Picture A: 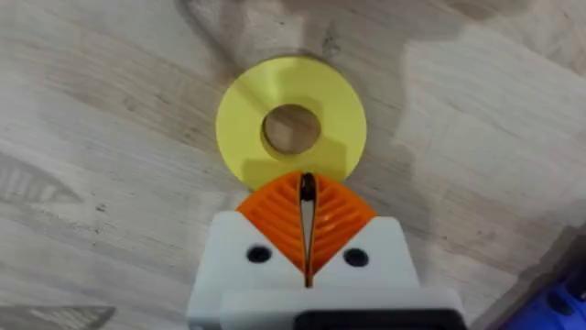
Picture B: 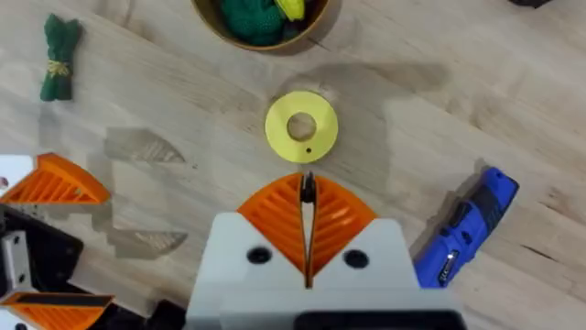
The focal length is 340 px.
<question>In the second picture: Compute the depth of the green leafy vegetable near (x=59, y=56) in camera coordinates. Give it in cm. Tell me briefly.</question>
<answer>Maybe 39.4 centimeters.</answer>
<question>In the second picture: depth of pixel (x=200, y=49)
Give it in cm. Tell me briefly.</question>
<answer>Roughly 40.5 centimeters from the viewpoint.</answer>
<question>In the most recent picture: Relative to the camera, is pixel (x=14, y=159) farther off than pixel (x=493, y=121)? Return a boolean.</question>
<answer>False</answer>
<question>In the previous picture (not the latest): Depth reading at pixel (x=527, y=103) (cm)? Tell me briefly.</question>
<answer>Roughly 20.5 centimeters from the viewpoint.</answer>
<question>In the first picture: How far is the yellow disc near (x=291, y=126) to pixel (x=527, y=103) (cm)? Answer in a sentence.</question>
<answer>My estimate is 14.6 centimeters.</answer>
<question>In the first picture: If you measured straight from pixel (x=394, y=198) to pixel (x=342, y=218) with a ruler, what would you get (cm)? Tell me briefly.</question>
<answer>Around 8.6 centimeters.</answer>
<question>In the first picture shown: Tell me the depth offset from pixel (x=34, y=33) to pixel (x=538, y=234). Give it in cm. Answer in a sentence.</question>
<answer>It's 5.8 centimeters deeper.</answer>
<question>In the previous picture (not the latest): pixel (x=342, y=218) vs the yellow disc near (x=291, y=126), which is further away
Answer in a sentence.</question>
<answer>The more distant is the yellow disc near (x=291, y=126).</answer>
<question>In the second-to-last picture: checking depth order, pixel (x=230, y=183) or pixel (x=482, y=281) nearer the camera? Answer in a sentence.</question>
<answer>I'd say pixel (x=230, y=183).</answer>
